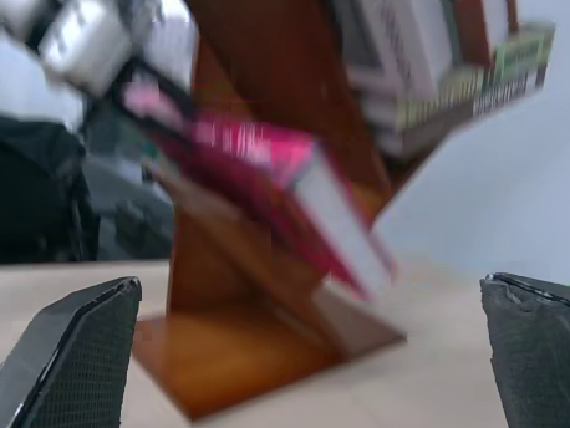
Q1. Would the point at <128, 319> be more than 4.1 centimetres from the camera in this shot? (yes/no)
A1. Yes.

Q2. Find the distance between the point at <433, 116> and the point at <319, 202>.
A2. 15.2 centimetres.

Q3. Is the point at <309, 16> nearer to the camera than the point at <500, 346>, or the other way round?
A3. The point at <500, 346>.

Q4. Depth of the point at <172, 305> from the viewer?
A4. 52.8 centimetres.

